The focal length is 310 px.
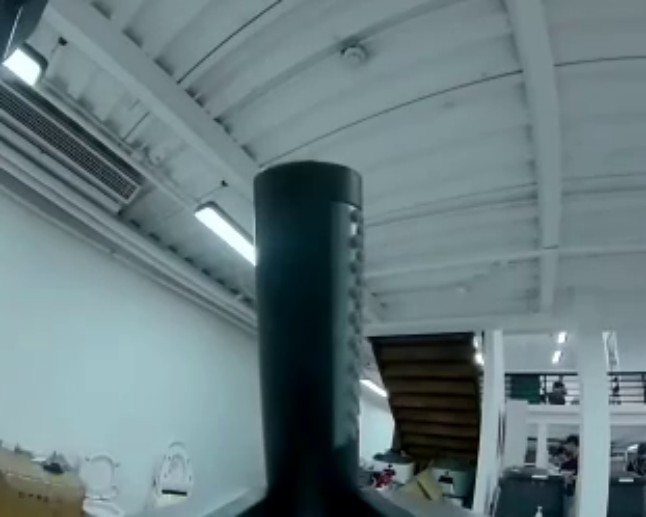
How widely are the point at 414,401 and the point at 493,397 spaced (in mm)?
1470

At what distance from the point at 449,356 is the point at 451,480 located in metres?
1.474

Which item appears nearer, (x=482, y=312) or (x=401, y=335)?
(x=482, y=312)

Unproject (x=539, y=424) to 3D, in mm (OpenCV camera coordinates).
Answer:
(5509, 3837, 6187)

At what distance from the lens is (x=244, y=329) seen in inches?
153.58

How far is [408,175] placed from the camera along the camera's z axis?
201.4 centimetres

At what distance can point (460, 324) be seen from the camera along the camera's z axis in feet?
9.806

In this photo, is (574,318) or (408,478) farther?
(408,478)

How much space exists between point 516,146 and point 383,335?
246.3 centimetres

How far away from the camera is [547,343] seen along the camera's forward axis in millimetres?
6339

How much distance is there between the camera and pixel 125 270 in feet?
9.225

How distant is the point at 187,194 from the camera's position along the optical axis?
248.3 cm

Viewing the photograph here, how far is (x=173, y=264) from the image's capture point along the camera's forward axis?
9.245 feet

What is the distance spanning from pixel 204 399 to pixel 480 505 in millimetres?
3086

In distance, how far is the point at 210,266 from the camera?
11.261ft

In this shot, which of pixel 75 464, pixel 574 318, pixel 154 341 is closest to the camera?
pixel 75 464

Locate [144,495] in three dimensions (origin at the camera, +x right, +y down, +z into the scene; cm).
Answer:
(-180.9, 224.7, 224.2)

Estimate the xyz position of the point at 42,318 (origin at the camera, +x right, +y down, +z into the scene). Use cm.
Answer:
(-234.0, 36.9, 205.7)

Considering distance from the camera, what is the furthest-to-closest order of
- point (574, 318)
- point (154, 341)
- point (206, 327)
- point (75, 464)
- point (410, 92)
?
point (206, 327)
point (154, 341)
point (574, 318)
point (75, 464)
point (410, 92)

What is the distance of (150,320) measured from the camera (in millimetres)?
2903

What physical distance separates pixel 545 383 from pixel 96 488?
30.889 feet

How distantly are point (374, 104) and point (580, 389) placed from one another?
2.626 metres

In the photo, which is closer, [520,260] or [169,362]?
[520,260]
